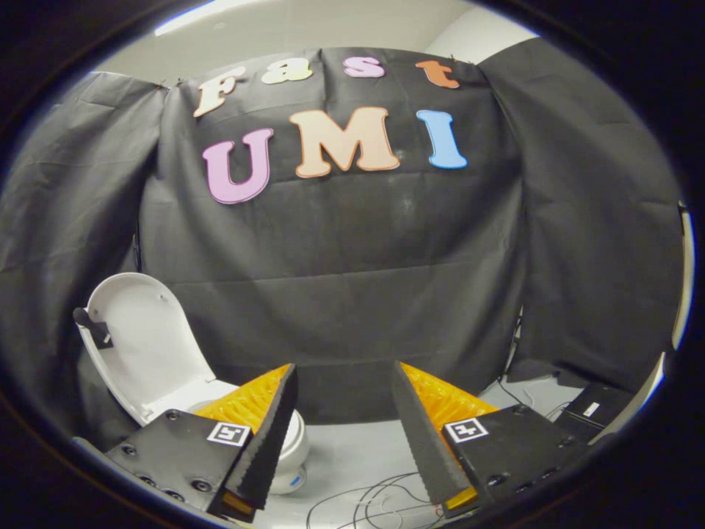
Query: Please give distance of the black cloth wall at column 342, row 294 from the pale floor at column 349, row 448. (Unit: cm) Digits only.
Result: 60.6
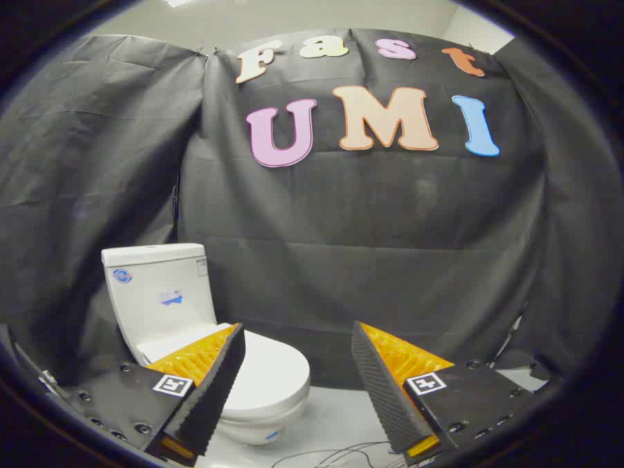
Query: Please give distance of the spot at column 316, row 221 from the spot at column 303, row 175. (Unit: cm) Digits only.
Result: 18.9
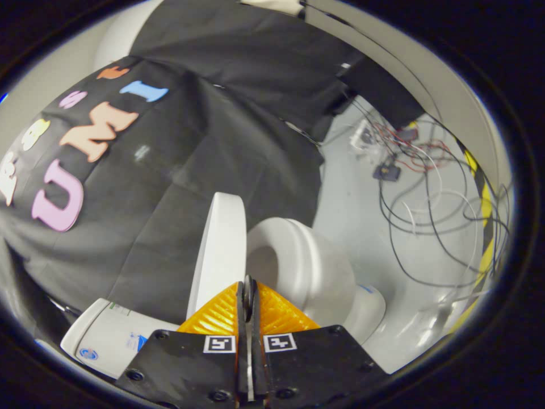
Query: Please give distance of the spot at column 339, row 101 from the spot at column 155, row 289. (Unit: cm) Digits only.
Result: 144.2
